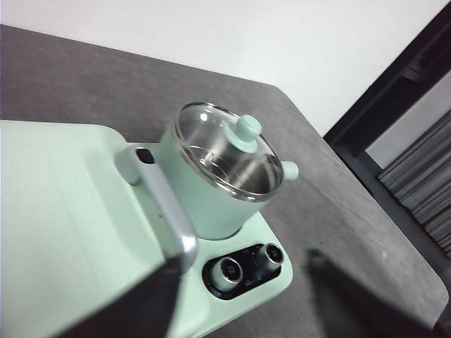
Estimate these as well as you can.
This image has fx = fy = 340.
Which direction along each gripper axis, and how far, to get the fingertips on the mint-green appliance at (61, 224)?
15.6 centimeters left, then 6.5 centimeters down, then 15.2 centimeters forward

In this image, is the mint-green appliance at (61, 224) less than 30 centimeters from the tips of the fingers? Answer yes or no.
yes

